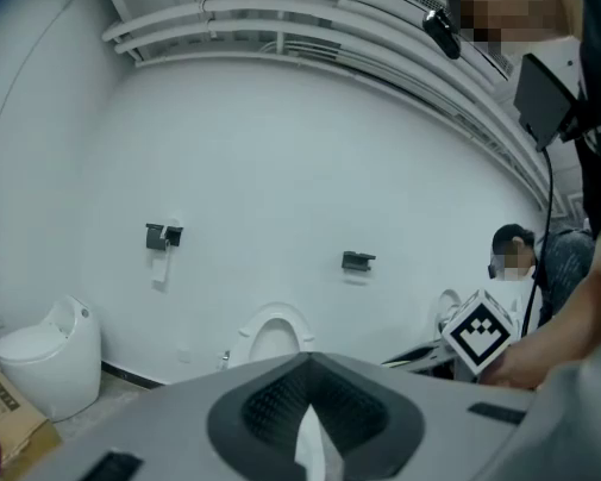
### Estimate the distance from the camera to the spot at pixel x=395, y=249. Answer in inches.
roughly 44.2 in

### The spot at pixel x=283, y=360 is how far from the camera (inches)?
roughly 3.6 in

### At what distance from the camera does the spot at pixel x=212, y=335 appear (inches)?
roughly 35.7 in

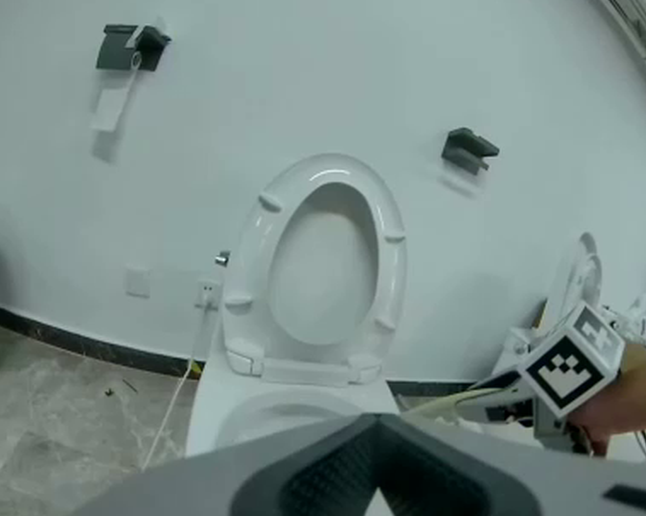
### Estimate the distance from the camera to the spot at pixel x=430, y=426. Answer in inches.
roughly 3.2 in

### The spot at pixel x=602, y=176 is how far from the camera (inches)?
roughly 36.1 in

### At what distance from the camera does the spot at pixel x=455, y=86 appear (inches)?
roughly 30.3 in

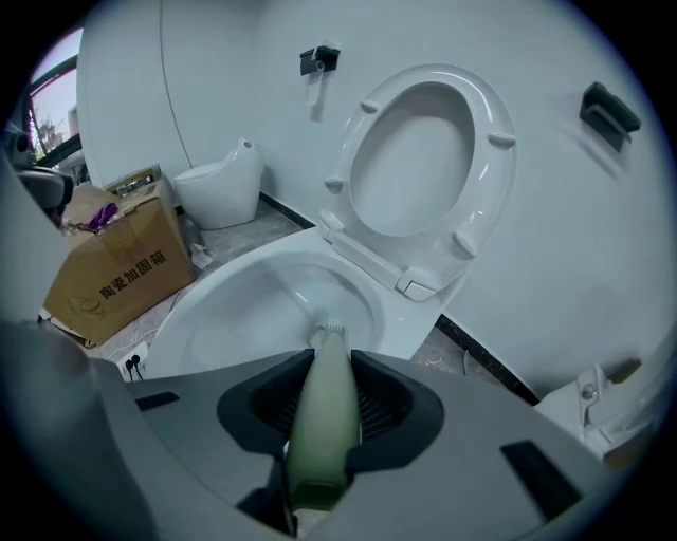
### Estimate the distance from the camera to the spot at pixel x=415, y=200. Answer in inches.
roughly 11.3 in

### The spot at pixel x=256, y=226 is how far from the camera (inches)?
roughly 44.8 in

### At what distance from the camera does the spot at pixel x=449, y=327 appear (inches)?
roughly 25.9 in

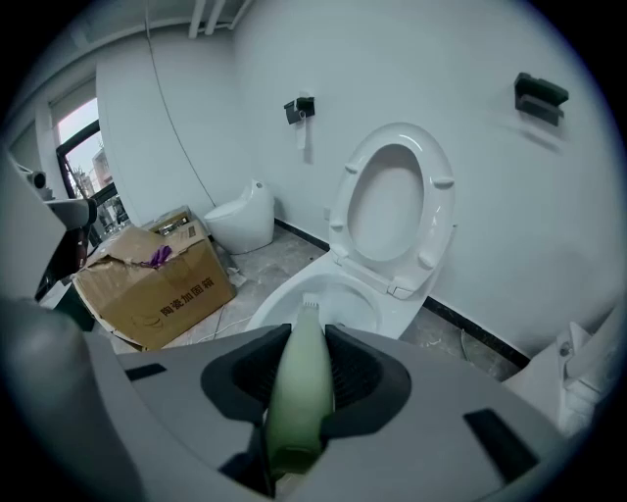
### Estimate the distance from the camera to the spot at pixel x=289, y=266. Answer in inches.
roughly 46.3 in

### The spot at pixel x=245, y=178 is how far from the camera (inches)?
roughly 63.2 in

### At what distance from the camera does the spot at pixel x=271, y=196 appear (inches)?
roughly 49.8 in

